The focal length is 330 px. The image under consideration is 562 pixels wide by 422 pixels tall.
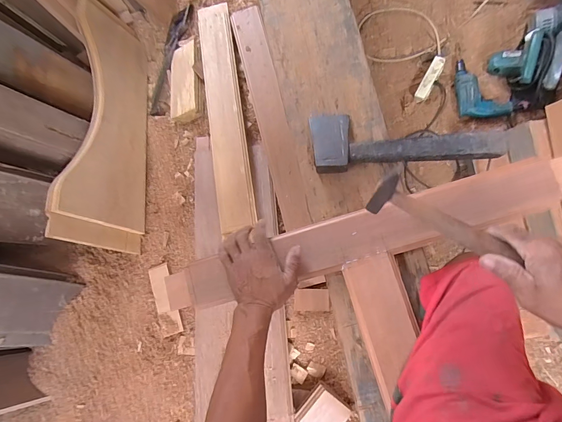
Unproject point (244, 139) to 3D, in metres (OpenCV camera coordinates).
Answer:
(-0.089, -0.176, 0.815)

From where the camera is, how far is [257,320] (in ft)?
1.594

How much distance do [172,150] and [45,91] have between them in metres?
0.302

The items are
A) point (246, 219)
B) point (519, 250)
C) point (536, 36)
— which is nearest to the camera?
point (519, 250)

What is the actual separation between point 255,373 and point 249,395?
0.034 metres

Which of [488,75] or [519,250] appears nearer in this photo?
[519,250]

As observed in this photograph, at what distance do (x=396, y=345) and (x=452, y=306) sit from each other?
0.106 metres

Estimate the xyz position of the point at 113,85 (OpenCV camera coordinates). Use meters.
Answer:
(-0.427, -0.319, 0.859)

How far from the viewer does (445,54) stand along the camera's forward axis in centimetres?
119.2

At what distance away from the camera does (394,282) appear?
0.523m

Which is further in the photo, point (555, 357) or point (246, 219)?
point (555, 357)

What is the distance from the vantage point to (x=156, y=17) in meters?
1.072

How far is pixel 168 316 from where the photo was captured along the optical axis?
2.359ft

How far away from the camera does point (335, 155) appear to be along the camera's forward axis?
0.580 m

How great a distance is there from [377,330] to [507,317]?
0.190 metres

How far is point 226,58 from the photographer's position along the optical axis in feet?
2.894

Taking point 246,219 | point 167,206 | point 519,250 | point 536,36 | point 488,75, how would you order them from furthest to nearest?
1. point 488,75
2. point 536,36
3. point 167,206
4. point 246,219
5. point 519,250

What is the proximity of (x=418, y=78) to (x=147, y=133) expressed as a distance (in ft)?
3.175

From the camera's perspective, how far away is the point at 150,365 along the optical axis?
0.671 m

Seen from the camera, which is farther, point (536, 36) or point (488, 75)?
point (488, 75)

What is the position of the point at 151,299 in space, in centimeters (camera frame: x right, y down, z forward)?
(-28.5, 19.6, 72.5)

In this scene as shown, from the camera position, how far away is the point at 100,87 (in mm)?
827

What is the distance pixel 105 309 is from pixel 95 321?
28 mm
